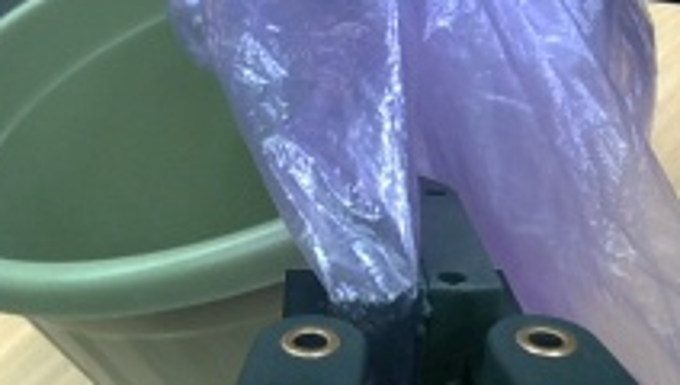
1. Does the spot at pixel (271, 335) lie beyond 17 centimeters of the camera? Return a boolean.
false
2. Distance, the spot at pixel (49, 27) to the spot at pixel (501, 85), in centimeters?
approximately 22.2 centimeters
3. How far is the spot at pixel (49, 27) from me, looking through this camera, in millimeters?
approximately 291 millimeters
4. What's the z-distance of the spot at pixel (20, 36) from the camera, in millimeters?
approximately 282 millimeters
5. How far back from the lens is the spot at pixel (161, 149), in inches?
approximately 13.0 inches
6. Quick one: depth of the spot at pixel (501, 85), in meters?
approximately 0.137 meters
